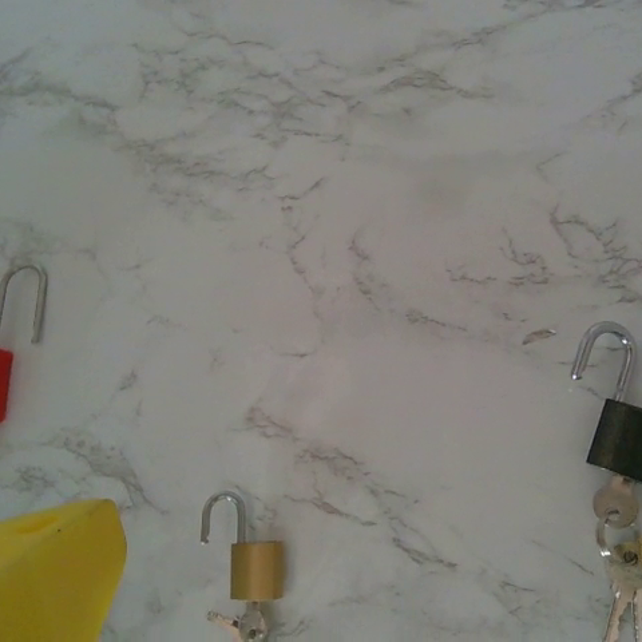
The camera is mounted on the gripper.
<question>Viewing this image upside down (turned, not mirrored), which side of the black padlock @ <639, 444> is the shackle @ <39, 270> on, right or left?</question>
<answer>right</answer>
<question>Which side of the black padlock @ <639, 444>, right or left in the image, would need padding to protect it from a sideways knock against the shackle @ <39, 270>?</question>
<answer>left</answer>
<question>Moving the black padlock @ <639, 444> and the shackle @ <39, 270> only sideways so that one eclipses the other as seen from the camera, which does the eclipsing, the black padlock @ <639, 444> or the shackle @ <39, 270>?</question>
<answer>the black padlock</answer>
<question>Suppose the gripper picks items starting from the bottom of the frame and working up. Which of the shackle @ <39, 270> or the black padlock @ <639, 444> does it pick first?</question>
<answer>the black padlock</answer>
